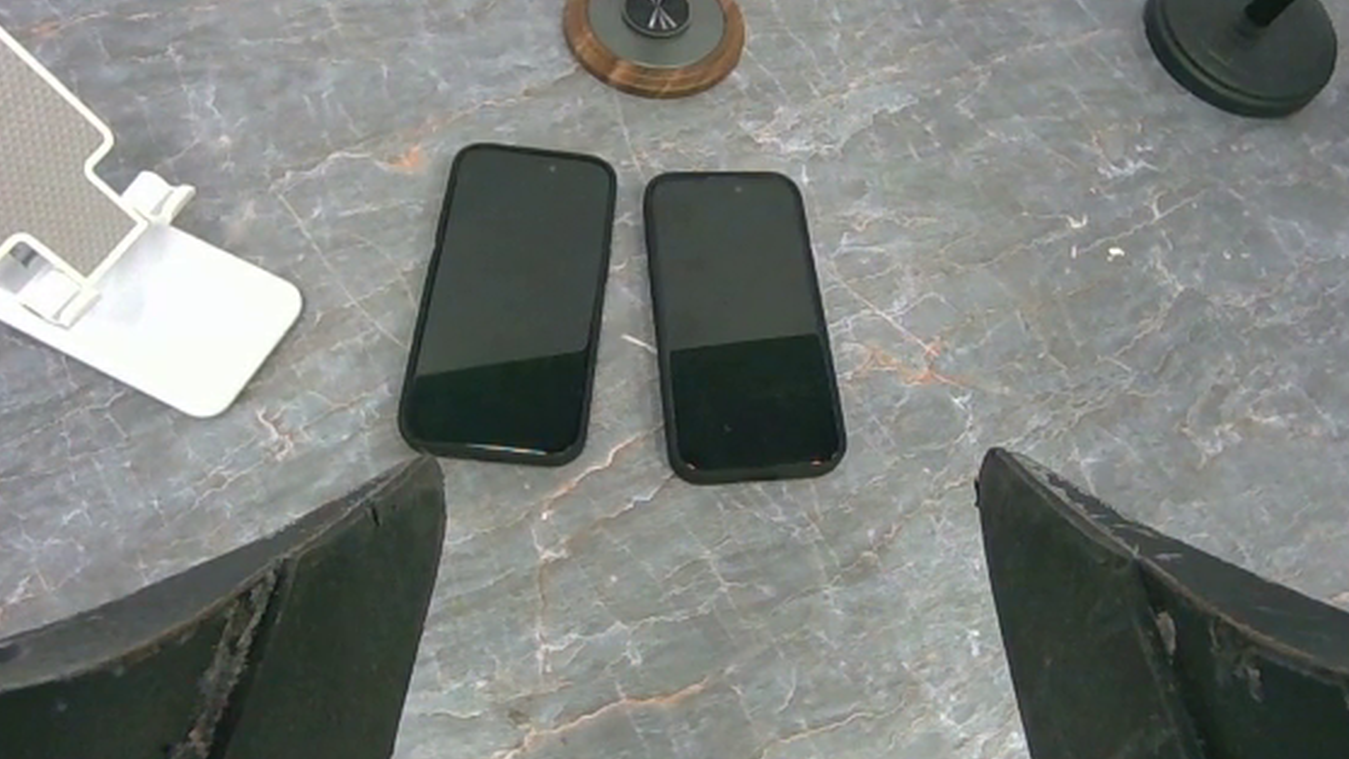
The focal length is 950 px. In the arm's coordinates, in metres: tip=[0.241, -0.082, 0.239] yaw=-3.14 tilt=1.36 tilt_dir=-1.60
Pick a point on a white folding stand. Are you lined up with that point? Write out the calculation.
White folding stand: at (88, 264)
Where the gripper would land if lowered vertically: (625, 693)
Gap right in the image ≈ -0.204 m
Gap up in the image ≈ 0.136 m
Image right, in the arm's axes = (cos(yaw), sin(yaw)) = (cos(-3.14), sin(-3.14)) = (-1.000, -0.002)
Image up, in the arm's axes = (-sin(yaw), cos(yaw)) = (0.002, -1.000)
Move = gap right × image right + gap up × image up = -0.204 × (-1.000, -0.002) + 0.136 × (0.002, -1.000) = (0.204, -0.136) m
New position = tip + move = (0.241, -0.082) + (0.204, -0.136) = (0.445, -0.218) m
Length of the move = √(0.204² + (-0.136)²) = 0.245 m
Lined up (within 0.02 m)? 0.245 ≥ 0.02, so no
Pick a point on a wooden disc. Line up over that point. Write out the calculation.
Wooden disc: at (624, 76)
Where the gripper would land if lowered vertically: (625, 693)
Gap right in the image ≈ -0.014 m
Gap up in the image ≈ 0.291 m
Image right, in the arm's axes = (cos(yaw), sin(yaw)) = (cos(-3.14), sin(-3.14)) = (-1.000, -0.002)
Image up, in the arm's axes = (-sin(yaw), cos(yaw)) = (0.002, -1.000)
Move = gap right × image right + gap up × image up = -0.014 × (-1.000, -0.002) + 0.291 × (0.002, -1.000) = (0.015, -0.291) m
New position = tip + move = (0.241, -0.082) + (0.015, -0.291) = (0.256, -0.373) m
Length of the move = √(0.015² + (-0.291)²) = 0.291 m
Lined up before moving (within 0.02 m)? 0.291 ≥ 0.02, so no
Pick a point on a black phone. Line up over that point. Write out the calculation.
Black phone: at (506, 337)
Where the gripper would land if lowered vertically: (625, 693)
Gap right in the image ≈ -0.056 m
Gap up in the image ≈ 0.140 m
Image right, in the arm's axes = (cos(yaw), sin(yaw)) = (cos(-3.14), sin(-3.14)) = (-1.000, -0.002)
Image up, in the arm's axes = (-sin(yaw), cos(yaw)) = (0.002, -1.000)
Move = gap right × image right + gap up × image up = -0.056 × (-1.000, -0.002) + 0.140 × (0.002, -1.000) = (0.056, -0.140) m
New position = tip + move = (0.241, -0.082) + (0.056, -0.140) = (0.297, -0.222) m
Length of the move = √(0.056² + (-0.140)²) = 0.151 m
Lined up before moving (within 0.02 m)? 0.151 ≥ 0.02, so no
